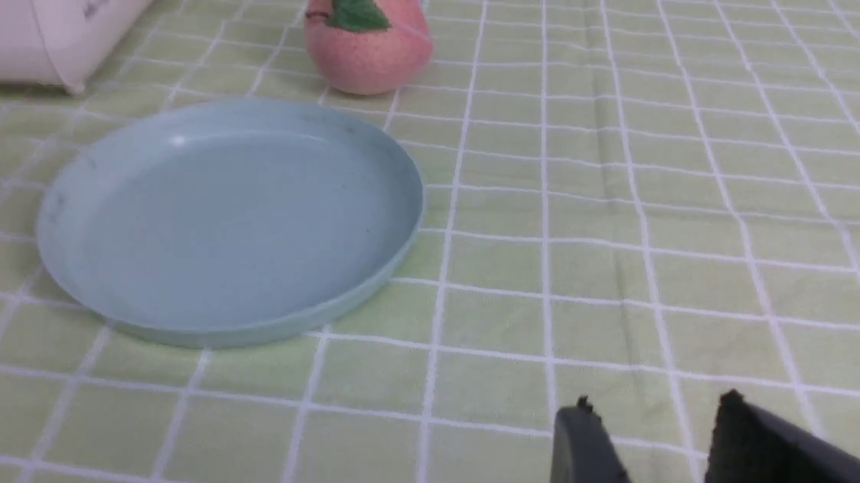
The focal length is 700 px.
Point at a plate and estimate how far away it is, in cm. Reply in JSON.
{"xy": [230, 217], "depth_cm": 35.9}
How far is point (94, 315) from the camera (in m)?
0.32
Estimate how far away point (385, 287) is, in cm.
32.2
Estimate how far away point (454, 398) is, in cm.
27.4
